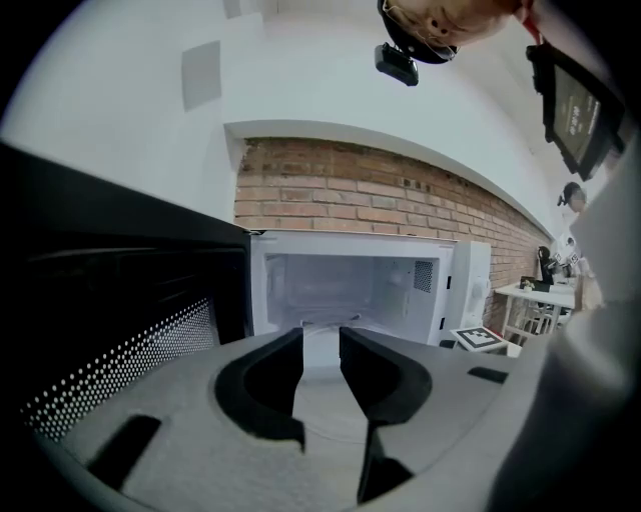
Q: For this photo, is the spot at pixel [331, 350] or the spot at pixel [368, 163] closer to the camera?
A: the spot at pixel [331, 350]
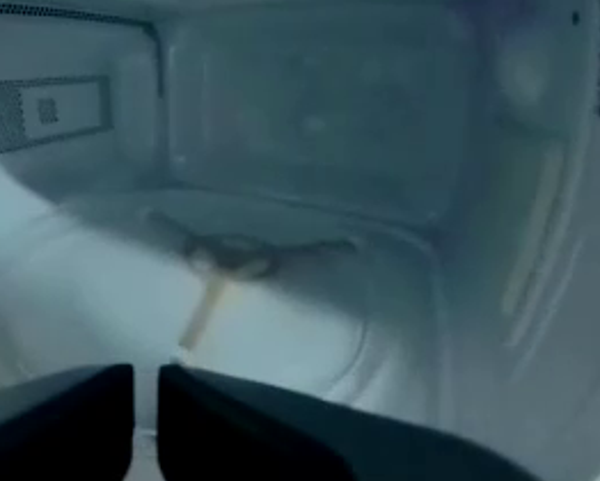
Q: For this photo, is the spot at pixel [253, 259] or the spot at pixel [312, 175] closer to the camera?
A: the spot at pixel [253, 259]
